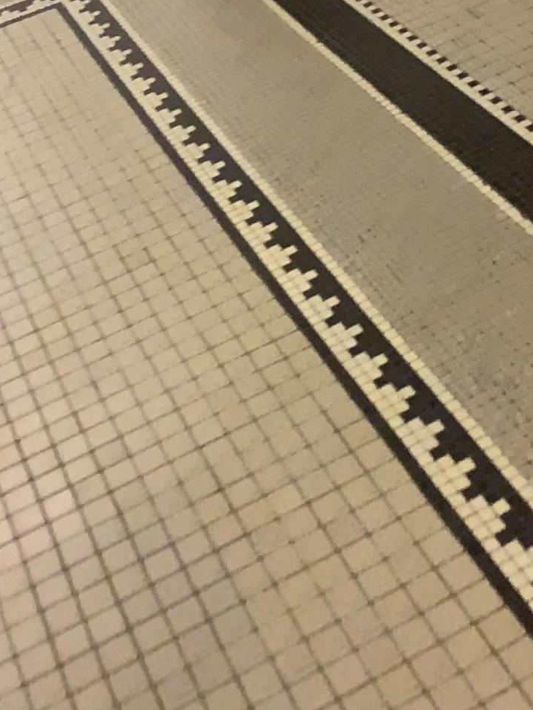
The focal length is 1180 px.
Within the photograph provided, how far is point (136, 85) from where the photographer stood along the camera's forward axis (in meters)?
2.46

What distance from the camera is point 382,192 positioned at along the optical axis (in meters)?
2.01

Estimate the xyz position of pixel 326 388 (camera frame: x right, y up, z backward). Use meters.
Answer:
(0.09, -0.05, -1.71)

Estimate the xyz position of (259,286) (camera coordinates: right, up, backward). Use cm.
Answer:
(-1, 11, -190)

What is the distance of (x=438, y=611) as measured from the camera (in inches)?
55.3

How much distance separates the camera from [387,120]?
2173 millimetres

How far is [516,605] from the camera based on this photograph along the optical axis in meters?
1.38

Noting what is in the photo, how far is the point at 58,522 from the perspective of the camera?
164 centimetres

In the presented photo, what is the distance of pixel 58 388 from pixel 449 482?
64 cm

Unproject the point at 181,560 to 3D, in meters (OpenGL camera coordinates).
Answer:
(-0.11, -0.26, -1.54)

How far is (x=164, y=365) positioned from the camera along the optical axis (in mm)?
1823

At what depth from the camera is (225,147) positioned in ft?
7.25

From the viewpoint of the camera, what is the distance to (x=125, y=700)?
142 cm
